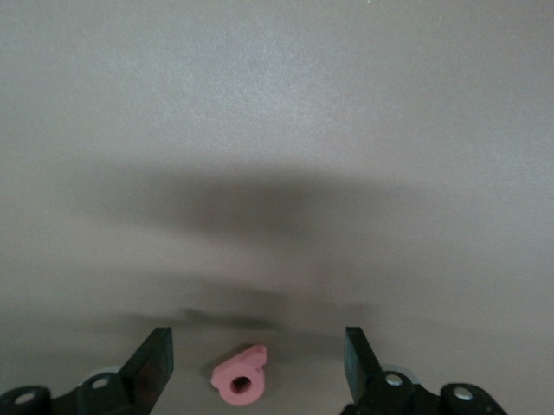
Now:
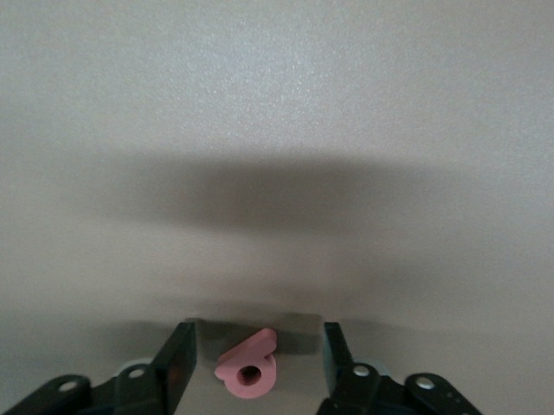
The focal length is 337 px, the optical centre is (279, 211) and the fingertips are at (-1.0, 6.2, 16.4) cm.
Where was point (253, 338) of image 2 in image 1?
[245, 352]
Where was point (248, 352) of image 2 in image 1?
[241, 364]
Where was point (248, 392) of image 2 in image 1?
[240, 400]
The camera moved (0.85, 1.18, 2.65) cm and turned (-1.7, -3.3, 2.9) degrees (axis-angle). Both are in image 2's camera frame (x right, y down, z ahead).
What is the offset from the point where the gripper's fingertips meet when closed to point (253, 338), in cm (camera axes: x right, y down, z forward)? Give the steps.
Same point in image 1: (245, 352)
Lens distortion: small
Corrected for the turn = (245, 352) rotated by (1.7, 3.3, -2.9) degrees = (272, 341)
Parallax in x = 272 - 253 = 19 px
Pixels from centre = 272 - 279 = -7 px
Depth = (focal length · move right - pixels from centre · move ahead) / parallax = (337 · 0.85 - (-7) · 2.65) / 19 = (286.45 - (-18.55)) / 19 = 305 / 19 = 16.1 cm
Right of the camera = (x - centre x) · depth / focal length = (253 - 279) · 16.1 / 337 = -1.2 cm
Down from the camera = (y - centre y) · depth / focal length = (338 - 211) · 16.1 / 337 = 6.1 cm
Offset = (right, down, depth) - fingertips = (-1.2, 6.1, 16.1) - (-1.0, 6.2, 16.4) = (-0.2, -0.1, -0.3) cm
Would the fingertips close on that exact spot? yes
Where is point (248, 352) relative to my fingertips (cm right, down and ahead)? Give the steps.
Same point in image 1: (241, 364)
Lens distortion: small
Corrected for the turn = (241, 364) rotated by (1.7, 3.3, -2.9) degrees = (268, 353)
Parallax in x = 268 - 248 = 20 px
Pixels from centre = 268 - 279 = -11 px
Depth = (focal length · move right - pixels from centre · move ahead) / parallax = (337 · 0.85 - (-11) · 2.65) / 20 = (286.45 - (-29.15)) / 20 = 315.6 / 20 = 15.8 cm
Right of the camera = (x - centre x) · depth / focal length = (248 - 279) · 15.8 / 337 = -1.5 cm
Down from the camera = (y - centre y) · depth / focal length = (352 - 211) · 15.8 / 337 = 6.6 cm
Offset = (right, down, depth) - fingertips = (-1.5, 6.6, 15.8) - (-1.0, 6.2, 16.4) = (-0.5, 0.4, -0.6) cm
Would the fingertips close on that exact spot? yes
